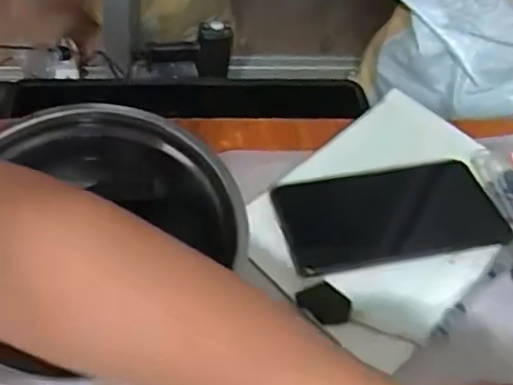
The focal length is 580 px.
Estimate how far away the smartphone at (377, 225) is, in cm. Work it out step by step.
Edge pixels: (281, 233), (491, 198)
Physical size across the line of sight ~ 16.4 cm
Apparent size = sqrt((491 - 281)**2 + (233 - 198)**2) = 213 px
Depth = focal length * physical size / apparent size = 580 * 16.4 / 213 = 44.7 cm
